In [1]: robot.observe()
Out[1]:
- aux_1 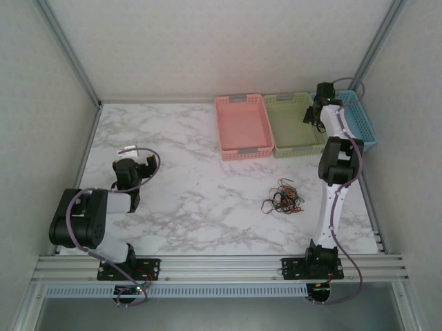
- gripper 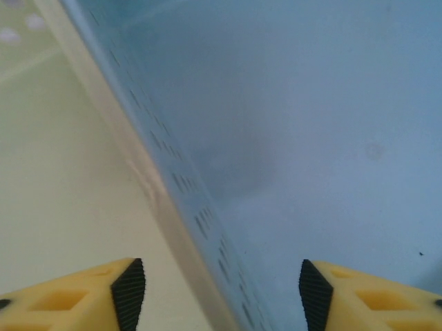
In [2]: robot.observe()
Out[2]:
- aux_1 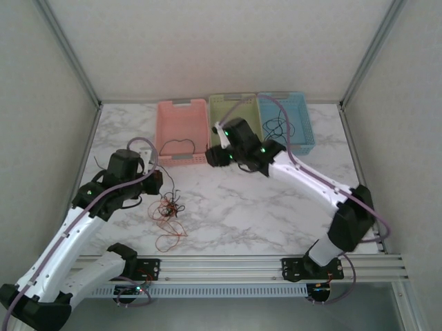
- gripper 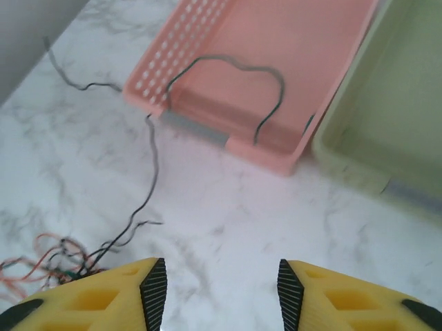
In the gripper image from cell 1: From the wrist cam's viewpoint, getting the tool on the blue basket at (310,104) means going up.
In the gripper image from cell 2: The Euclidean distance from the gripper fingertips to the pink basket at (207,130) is 182 millimetres.
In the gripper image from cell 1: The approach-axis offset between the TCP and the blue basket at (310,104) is 93 millimetres.
